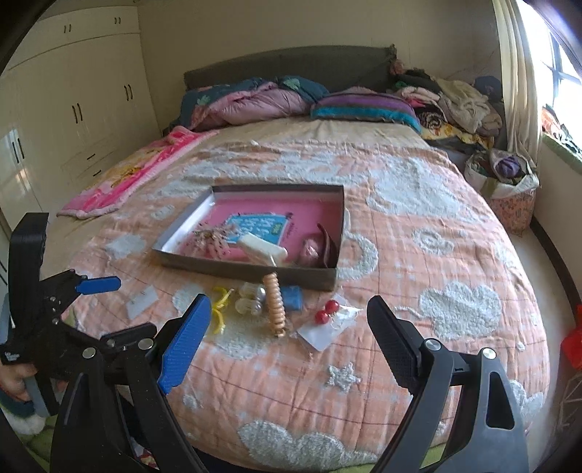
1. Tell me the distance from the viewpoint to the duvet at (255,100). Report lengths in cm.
about 122.4 centimetres
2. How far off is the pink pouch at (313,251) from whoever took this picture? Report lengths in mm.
about 298 millimetres
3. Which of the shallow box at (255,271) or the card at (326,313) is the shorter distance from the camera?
the card
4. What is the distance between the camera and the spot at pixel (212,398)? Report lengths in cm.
about 19.2 centimetres
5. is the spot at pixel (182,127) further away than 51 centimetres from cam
yes
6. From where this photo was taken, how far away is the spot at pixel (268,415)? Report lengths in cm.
about 17.8 centimetres
